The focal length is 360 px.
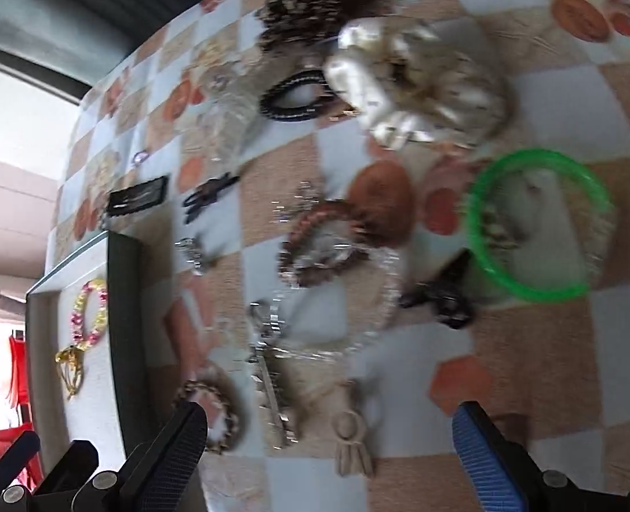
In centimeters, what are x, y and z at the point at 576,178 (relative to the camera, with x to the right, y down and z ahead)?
(12.9, -4.5, 14.1)

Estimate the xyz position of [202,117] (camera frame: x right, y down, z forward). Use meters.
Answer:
(-0.097, -0.123, 0.286)

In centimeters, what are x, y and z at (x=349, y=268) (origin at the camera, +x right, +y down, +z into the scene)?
(1.9, 0.7, 19.2)

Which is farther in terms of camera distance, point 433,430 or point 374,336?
point 374,336

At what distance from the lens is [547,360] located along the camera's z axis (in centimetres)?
13.5

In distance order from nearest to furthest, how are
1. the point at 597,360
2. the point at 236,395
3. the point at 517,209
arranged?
the point at 597,360 < the point at 517,209 < the point at 236,395

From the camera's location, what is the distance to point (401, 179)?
0.190m

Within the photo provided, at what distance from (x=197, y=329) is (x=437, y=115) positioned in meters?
0.200

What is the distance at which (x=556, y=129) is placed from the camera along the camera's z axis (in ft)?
0.506

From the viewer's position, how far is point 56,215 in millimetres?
403

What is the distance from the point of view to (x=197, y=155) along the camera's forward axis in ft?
0.902

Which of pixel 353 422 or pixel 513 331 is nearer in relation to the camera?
pixel 513 331

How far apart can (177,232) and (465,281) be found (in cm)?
20.9

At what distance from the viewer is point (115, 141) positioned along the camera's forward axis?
1.185 ft

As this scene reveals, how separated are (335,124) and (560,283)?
16.1 centimetres

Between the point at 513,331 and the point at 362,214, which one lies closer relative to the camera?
the point at 513,331

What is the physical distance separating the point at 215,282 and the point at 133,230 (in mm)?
125

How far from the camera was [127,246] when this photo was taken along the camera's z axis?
27.3 cm

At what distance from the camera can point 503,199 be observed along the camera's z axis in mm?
162

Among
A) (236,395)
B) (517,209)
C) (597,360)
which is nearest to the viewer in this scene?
(597,360)

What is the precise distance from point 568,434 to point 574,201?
115 mm

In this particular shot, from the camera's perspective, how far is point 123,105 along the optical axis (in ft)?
1.244

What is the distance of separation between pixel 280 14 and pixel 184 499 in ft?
1.235
